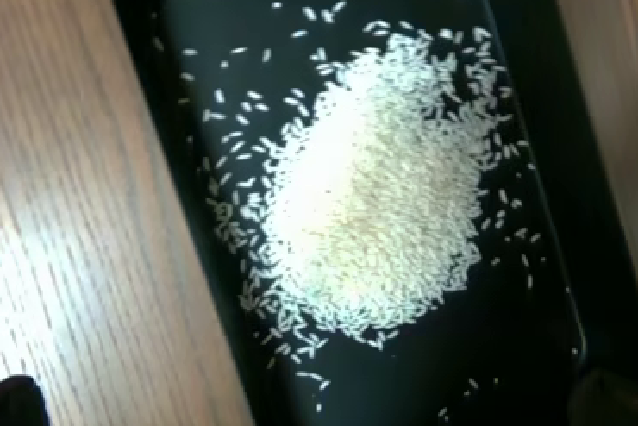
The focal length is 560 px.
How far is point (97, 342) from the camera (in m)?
0.264
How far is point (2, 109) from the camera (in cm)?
25.4
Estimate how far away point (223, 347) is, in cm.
27.2
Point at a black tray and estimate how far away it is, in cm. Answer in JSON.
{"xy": [514, 337], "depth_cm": 29.1}
